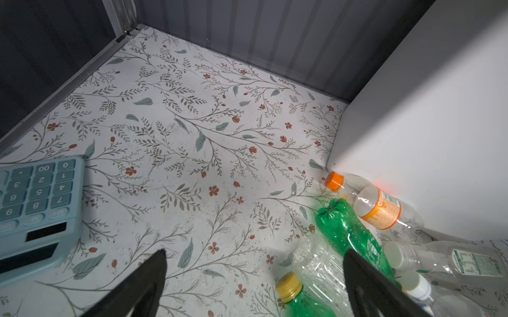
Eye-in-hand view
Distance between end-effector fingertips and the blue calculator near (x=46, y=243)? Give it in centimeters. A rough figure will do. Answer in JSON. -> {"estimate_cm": 24}
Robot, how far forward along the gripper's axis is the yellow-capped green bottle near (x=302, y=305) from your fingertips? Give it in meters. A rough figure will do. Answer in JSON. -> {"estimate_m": 0.05}
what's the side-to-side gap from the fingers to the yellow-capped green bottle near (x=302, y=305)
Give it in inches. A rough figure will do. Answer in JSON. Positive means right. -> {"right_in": 2}
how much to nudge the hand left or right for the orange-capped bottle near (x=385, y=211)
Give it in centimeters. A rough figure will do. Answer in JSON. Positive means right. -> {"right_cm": 21}
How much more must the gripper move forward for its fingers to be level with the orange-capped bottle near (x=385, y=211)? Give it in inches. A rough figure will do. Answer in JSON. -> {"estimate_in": 6}
